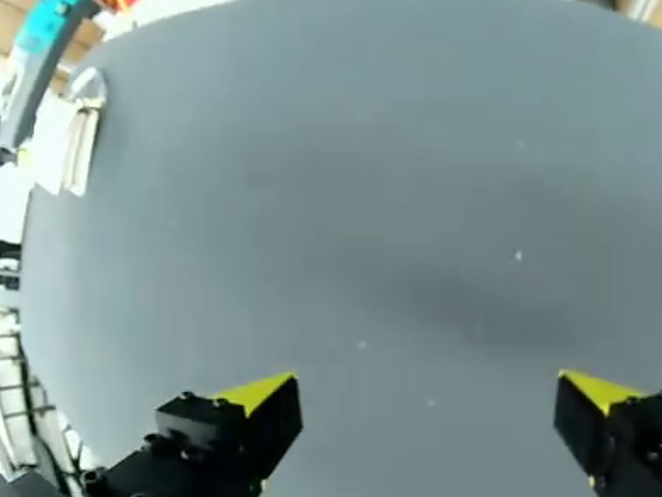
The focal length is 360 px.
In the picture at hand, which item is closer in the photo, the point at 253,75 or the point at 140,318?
the point at 253,75

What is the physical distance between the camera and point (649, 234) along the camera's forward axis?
0.176 metres

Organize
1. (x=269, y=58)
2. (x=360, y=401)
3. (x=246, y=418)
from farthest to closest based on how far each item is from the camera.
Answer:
(x=269, y=58)
(x=360, y=401)
(x=246, y=418)

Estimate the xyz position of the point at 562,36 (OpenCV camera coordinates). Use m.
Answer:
(0.177, -0.179, 0.212)

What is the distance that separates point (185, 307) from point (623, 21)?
489 millimetres

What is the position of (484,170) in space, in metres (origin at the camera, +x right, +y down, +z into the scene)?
(0.106, -0.056, 0.232)

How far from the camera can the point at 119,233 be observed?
405 millimetres

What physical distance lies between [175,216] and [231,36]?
0.704 feet

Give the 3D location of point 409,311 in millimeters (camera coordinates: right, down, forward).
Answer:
(54, 44, 245)

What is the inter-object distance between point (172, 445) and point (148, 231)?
0.352m

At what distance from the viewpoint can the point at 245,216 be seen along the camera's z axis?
31.4 centimetres

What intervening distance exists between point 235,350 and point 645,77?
0.420 meters

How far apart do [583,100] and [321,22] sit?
255mm

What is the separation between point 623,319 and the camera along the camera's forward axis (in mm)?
180

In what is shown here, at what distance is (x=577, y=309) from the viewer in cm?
19.5

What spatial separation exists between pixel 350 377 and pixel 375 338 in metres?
0.037

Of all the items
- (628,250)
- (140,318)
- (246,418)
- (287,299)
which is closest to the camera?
(246,418)

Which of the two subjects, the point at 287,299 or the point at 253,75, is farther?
the point at 253,75

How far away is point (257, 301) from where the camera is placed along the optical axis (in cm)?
30.0

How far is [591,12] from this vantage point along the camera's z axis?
201mm

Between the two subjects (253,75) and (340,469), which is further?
(253,75)

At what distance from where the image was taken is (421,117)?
0.838 ft

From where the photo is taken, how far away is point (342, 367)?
0.262m
